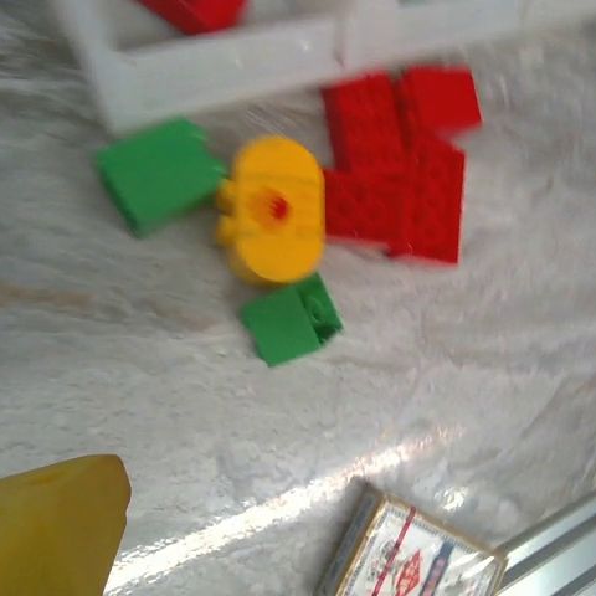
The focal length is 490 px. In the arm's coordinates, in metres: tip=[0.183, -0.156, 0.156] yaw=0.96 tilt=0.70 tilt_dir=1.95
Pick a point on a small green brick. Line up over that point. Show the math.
Small green brick: at (289, 320)
Where the gripper would land: (237, 409)
Offset right in the picture ≈ 0.017 m
Offset up in the picture ≈ 0.040 m
Picture right, in the arm's axes = (cos(yaw), sin(yaw)) = (cos(0.96), sin(0.96)) = (0.574, 0.819)
Picture up, in the arm's axes = (-sin(yaw), cos(yaw)) = (-0.819, 0.574)
Move = offset right × picture right + offset up × picture up = 0.017 × (0.574, 0.819) + 0.040 × (-0.819, 0.574) = (-0.023, 0.037) m
Target = tip + move = (0.183, -0.156) + (-0.023, 0.037) = (0.160, -0.119) m
Distance to move = √((-0.023)² + 0.037²) = 0.044 m
Lined up before moving (within 0.02 m)? 0.044 ≥ 0.02, so no
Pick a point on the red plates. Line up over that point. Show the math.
Red plates: at (399, 163)
Where the gripper would land: (237, 409)
Offset right in the picture ≈ 0.074 m
Offset up in the picture ≈ 0.123 m
Picture right, in the arm's axes = (cos(yaw), sin(yaw)) = (cos(0.96), sin(0.96)) = (0.574, 0.819)
Picture up, in the arm's axes = (-sin(yaw), cos(yaw)) = (-0.819, 0.574)
Move = offset right × picture right + offset up × picture up = 0.074 × (0.574, 0.819) + 0.123 × (-0.819, 0.574) = (-0.058, 0.131) m
Target = tip + move = (0.183, -0.156) + (-0.058, 0.131) = (0.125, -0.025) m
Distance to move = √((-0.058)² + 0.131²) = 0.143 m
Lined up before moving (within 0.02 m)? 0.143 ≥ 0.02, so no
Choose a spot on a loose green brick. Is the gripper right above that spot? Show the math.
Loose green brick: at (158, 171)
Where the gripper would land: (237, 409)
Offset right in the picture ≈ -0.039 m
Offset up in the picture ≈ 0.096 m
Picture right, in the arm's axes = (cos(yaw), sin(yaw)) = (cos(0.96), sin(0.96)) = (0.574, 0.819)
Picture up, in the arm's axes = (-sin(yaw), cos(yaw)) = (-0.819, 0.574)
Move = offset right × picture right + offset up × picture up = -0.039 × (0.574, 0.819) + 0.096 × (-0.819, 0.574) = (-0.101, 0.023) m
Target = tip + move = (0.183, -0.156) + (-0.101, 0.023) = (0.082, -0.133) m
Distance to move = √((-0.101)² + 0.023²) = 0.104 m
Lined up (within 0.02 m)? 0.104 ≥ 0.02, so no
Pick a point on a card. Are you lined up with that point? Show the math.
Card: at (411, 563)
Where the gripper would land: (237, 409)
Offset right in the picture ≈ 0.083 m
Offset up in the picture ≈ -0.076 m
Picture right, in the arm's axes = (cos(yaw), sin(yaw)) = (cos(0.96), sin(0.96)) = (0.574, 0.819)
Picture up, in the arm's axes = (-sin(yaw), cos(yaw)) = (-0.819, 0.574)
Move = offset right × picture right + offset up × picture up = 0.083 × (0.574, 0.819) + (-0.076) × (-0.819, 0.574) = (0.110, 0.024) m
Target = tip + move = (0.183, -0.156) + (0.110, 0.024) = (0.293, -0.132) m
Distance to move = √(0.110² + 0.024²) = 0.113 m
Lined up (within 0.02 m)? 0.113 ≥ 0.02, so no
